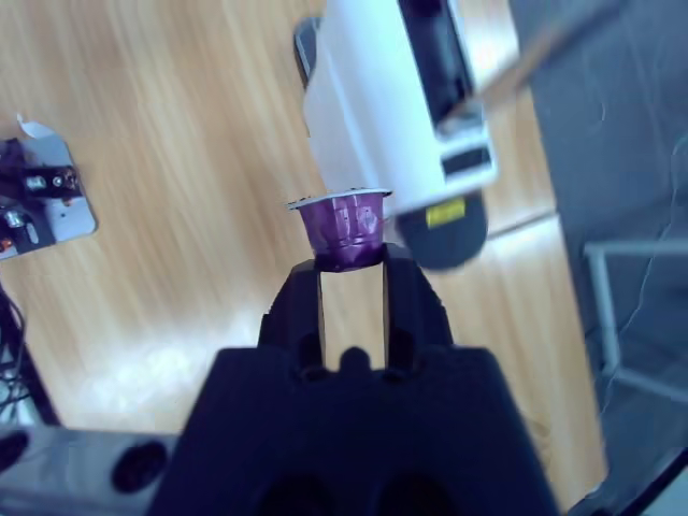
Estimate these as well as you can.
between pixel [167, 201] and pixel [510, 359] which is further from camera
pixel [510, 359]
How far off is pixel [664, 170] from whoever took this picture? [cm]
around 196.8 cm
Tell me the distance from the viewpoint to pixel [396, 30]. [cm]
around 24.3 cm
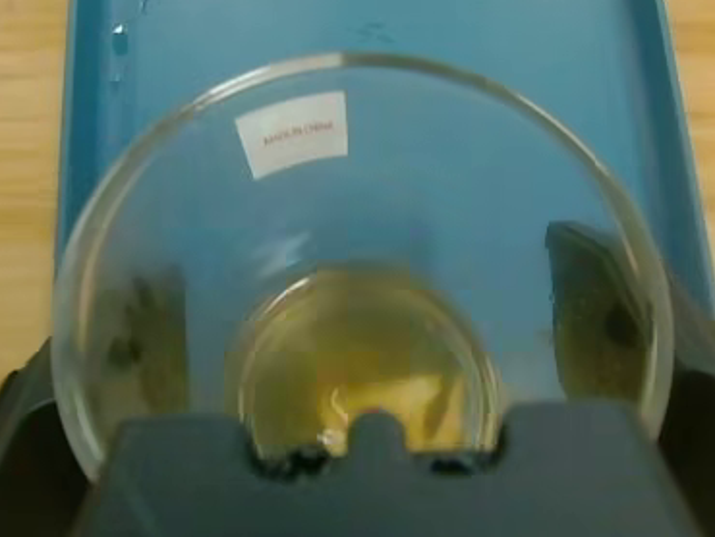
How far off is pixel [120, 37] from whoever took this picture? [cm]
around 17.6 cm
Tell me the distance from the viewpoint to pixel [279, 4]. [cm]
around 17.9 cm
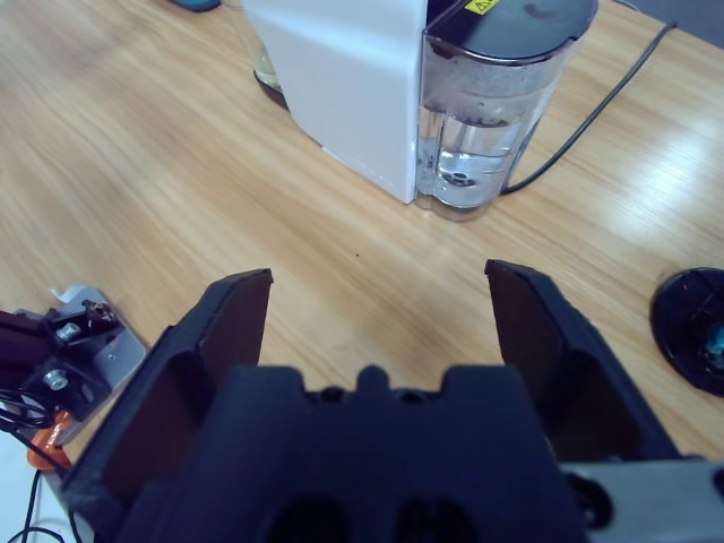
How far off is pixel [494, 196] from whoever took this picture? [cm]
around 31.2 cm
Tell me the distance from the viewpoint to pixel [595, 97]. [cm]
around 37.1 cm
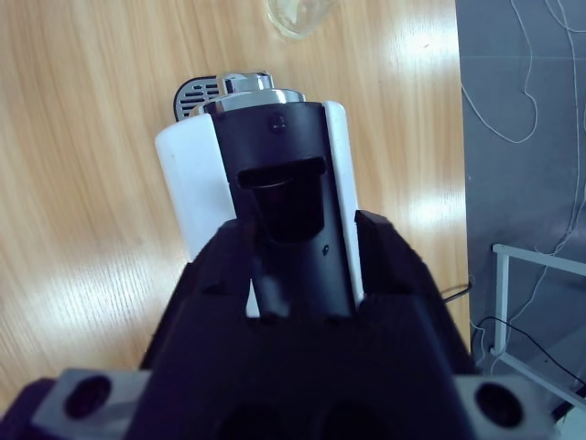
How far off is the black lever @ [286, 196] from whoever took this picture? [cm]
around 11.5 cm
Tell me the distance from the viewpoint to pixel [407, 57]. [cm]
around 36.8 cm
